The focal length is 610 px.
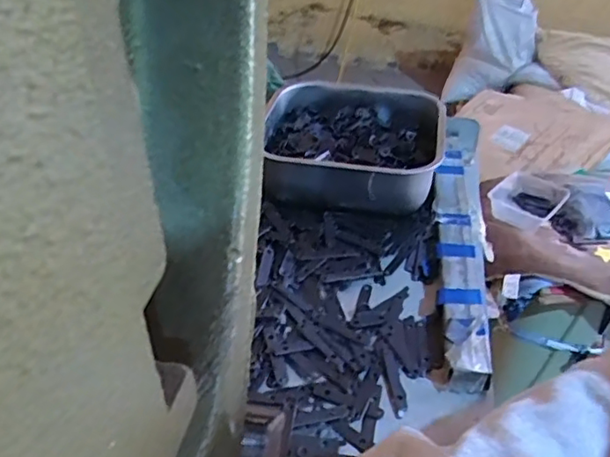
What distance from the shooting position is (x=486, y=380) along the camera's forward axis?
0.409 metres

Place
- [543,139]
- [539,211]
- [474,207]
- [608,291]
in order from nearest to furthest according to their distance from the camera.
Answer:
[474,207]
[608,291]
[539,211]
[543,139]

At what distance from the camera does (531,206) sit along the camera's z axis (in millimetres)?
1101

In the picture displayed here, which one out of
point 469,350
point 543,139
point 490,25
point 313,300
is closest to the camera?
point 469,350

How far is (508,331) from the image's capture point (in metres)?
1.042

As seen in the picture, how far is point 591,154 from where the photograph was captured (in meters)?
1.933

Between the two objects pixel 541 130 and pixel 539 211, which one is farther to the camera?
pixel 541 130

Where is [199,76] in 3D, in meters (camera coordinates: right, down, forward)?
(-0.025, -0.036, 0.146)

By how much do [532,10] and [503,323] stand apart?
1.641 metres

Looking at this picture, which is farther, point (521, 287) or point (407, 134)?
point (521, 287)

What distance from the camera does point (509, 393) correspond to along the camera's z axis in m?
1.059

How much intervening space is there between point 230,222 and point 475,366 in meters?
0.308

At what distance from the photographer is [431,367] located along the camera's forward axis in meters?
0.434

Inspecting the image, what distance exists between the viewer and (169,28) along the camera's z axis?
14.4cm

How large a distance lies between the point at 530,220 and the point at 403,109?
476mm

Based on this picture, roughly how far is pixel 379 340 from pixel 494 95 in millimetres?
1941

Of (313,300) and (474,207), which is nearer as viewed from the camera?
(313,300)

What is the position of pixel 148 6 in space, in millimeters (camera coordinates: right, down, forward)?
(-36, -51, 143)

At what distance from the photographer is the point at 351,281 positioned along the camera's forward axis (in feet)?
1.646

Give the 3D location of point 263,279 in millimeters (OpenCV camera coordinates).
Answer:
(-34, 42, 508)

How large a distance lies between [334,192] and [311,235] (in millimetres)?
45

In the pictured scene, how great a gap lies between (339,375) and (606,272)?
69.5 centimetres

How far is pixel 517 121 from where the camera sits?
6.829ft
